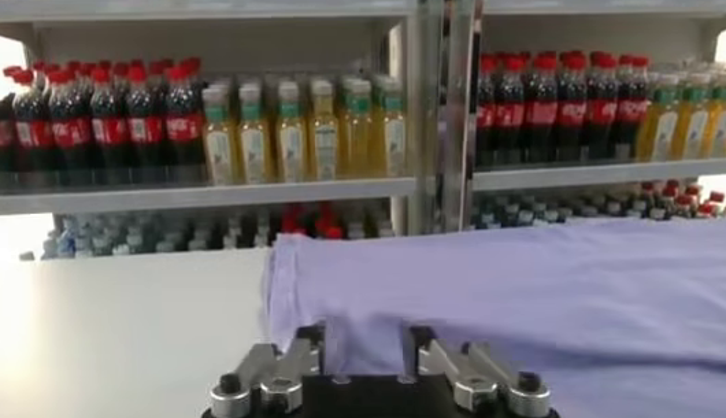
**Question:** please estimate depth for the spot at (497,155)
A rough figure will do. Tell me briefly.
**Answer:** The spot at (497,155) sits about 100 cm away.

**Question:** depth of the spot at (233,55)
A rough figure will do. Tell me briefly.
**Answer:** It's roughly 115 cm from the lens.

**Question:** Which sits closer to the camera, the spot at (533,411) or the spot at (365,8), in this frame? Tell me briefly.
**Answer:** The spot at (533,411) is nearer.

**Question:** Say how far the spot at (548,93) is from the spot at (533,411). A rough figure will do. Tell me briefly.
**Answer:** 94 cm or so.

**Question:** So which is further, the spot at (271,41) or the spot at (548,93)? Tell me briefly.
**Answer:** The spot at (271,41) is the farther one.

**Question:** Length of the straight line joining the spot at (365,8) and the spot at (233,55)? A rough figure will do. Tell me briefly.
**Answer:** I'd say 44 cm.

